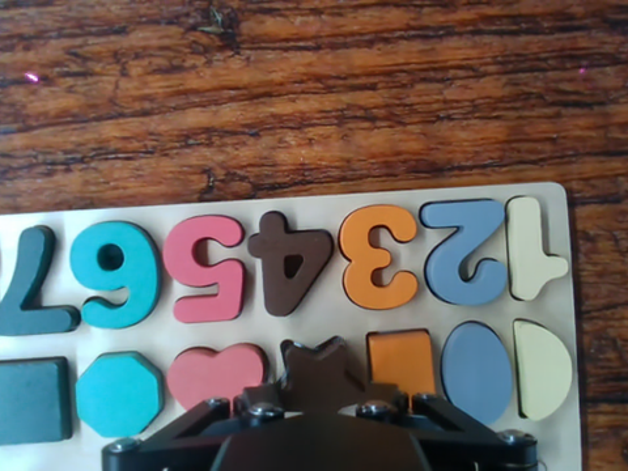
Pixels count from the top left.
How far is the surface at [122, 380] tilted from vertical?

approximately 89°

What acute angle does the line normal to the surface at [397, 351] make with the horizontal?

approximately 88°

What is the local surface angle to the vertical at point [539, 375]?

approximately 86°

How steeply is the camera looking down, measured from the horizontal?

approximately 87°

